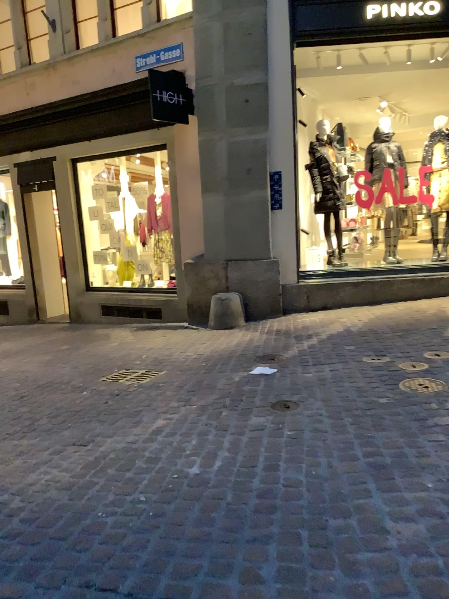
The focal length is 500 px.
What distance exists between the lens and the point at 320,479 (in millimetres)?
2209

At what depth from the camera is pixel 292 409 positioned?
122 inches

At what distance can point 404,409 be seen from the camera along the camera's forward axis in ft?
9.49

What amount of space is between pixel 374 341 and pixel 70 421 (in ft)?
8.72

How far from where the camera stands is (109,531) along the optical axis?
1.96 m

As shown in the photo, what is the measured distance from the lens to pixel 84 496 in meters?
2.26

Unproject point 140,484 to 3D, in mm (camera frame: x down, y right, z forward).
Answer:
(894, -389, 2320)

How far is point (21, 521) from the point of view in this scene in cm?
209

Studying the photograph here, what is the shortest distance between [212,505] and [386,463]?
83 cm

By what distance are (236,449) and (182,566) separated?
94 cm

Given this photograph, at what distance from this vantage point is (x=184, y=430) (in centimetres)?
295

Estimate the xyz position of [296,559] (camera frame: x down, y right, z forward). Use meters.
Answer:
(0.91, 0.25, 1.70)

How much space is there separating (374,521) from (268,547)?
415mm

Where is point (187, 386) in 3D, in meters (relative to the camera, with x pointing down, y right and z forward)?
(0.71, -0.28, 3.81)

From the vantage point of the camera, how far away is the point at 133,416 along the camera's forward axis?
327 cm

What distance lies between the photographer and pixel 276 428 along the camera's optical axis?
285cm
